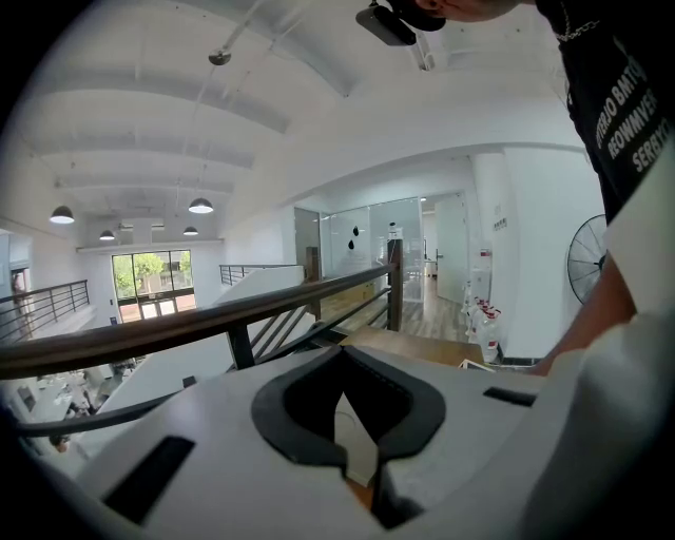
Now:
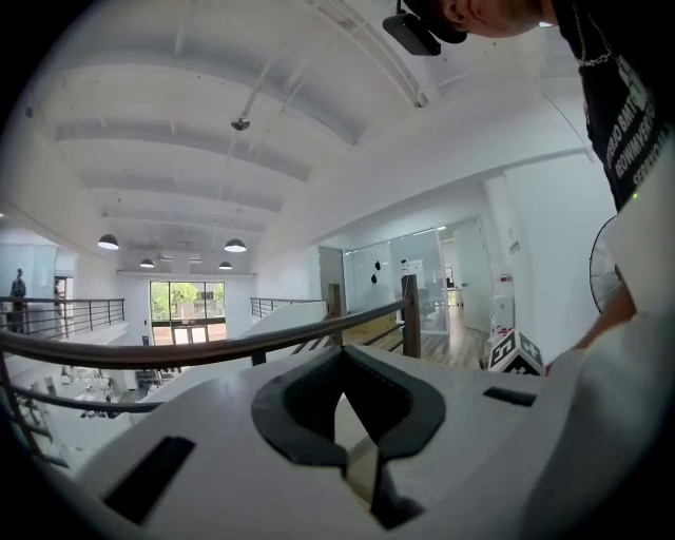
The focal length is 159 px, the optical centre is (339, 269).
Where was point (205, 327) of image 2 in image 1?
[173, 300]
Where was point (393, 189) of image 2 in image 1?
[386, 147]
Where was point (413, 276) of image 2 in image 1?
[400, 241]
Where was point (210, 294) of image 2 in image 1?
[176, 265]
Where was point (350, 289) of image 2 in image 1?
[326, 255]
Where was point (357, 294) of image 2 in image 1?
[332, 260]
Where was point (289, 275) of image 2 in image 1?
[261, 239]
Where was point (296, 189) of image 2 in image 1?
[272, 143]
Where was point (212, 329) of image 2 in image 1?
[181, 301]
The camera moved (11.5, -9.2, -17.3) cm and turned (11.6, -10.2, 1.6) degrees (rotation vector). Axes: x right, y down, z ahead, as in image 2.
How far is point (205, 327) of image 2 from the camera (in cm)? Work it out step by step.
Match in image 1: (173, 300)
Lens distortion: too large to triangulate
Depth ~ 549.5 cm
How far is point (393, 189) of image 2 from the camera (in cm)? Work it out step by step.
Match in image 1: (386, 147)
Lens distortion: too large to triangulate
Depth ~ 192.5 cm
